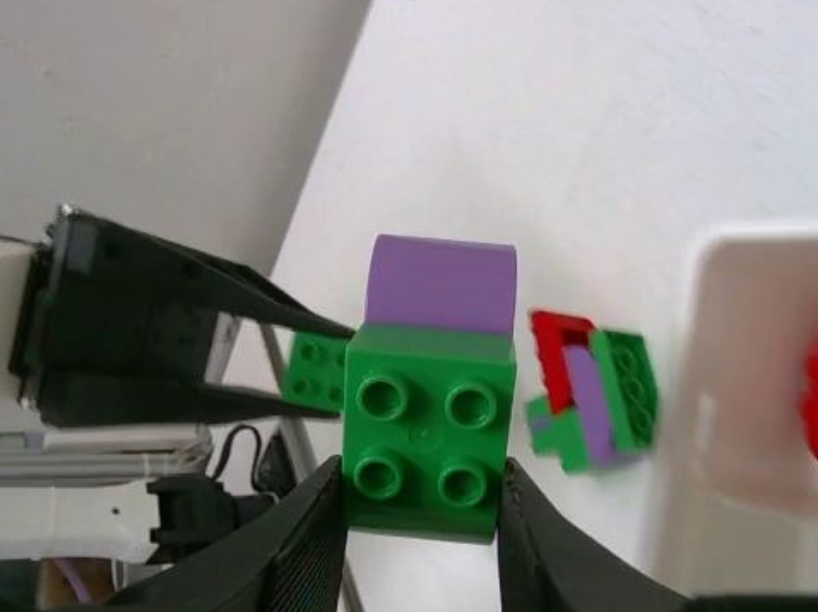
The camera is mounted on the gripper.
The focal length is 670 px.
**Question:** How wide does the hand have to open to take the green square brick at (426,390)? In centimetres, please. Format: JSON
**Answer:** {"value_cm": 3.1}

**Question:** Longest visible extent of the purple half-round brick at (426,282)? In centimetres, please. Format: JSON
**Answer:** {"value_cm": 3.2}

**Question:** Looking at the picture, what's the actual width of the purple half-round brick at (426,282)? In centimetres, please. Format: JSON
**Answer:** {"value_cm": 2.0}

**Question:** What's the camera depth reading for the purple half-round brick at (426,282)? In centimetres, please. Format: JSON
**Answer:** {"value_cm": 14.4}

